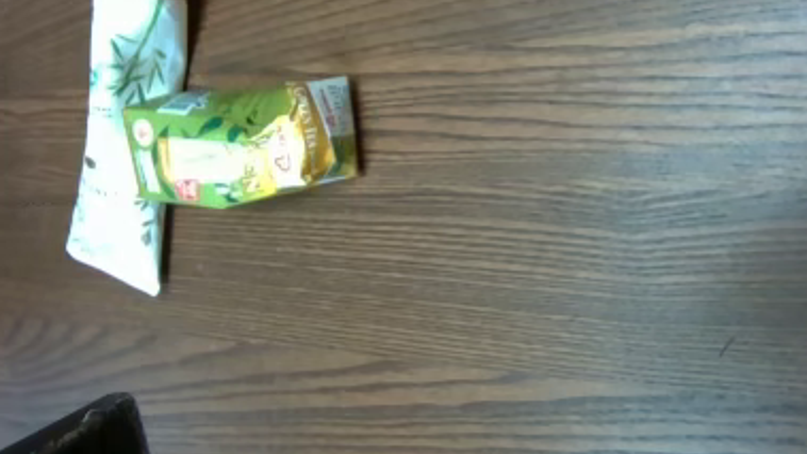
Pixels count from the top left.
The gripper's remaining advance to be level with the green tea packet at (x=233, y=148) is 256 mm.
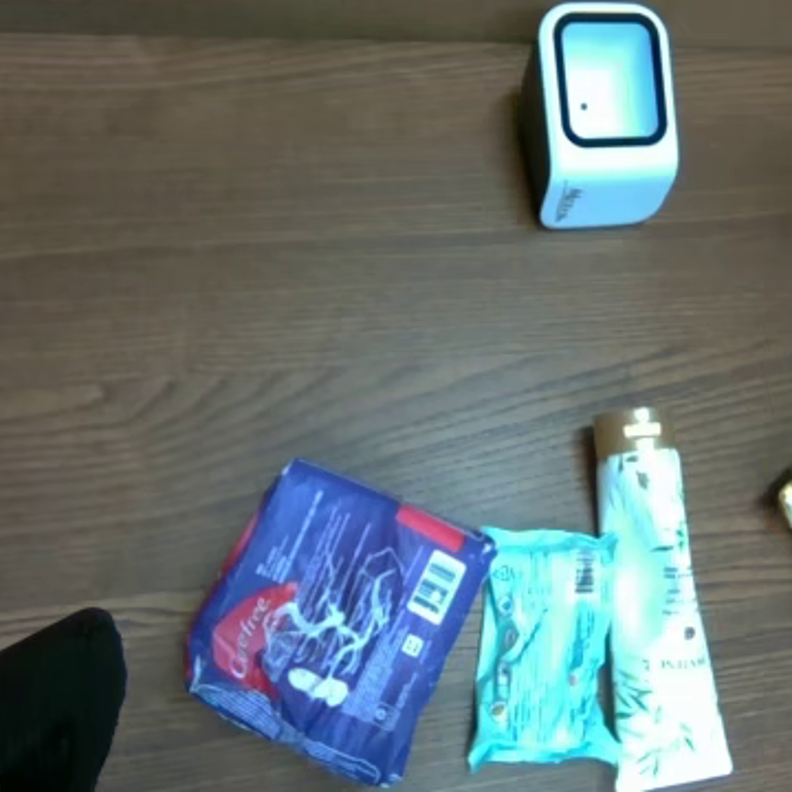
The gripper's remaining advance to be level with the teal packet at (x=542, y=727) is 192 mm.
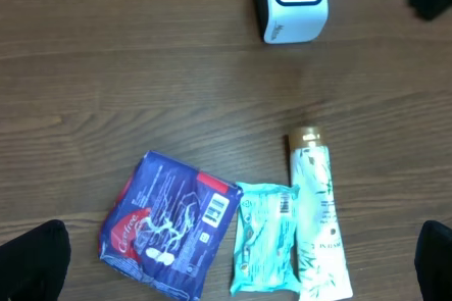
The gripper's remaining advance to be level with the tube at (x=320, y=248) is 214 mm.
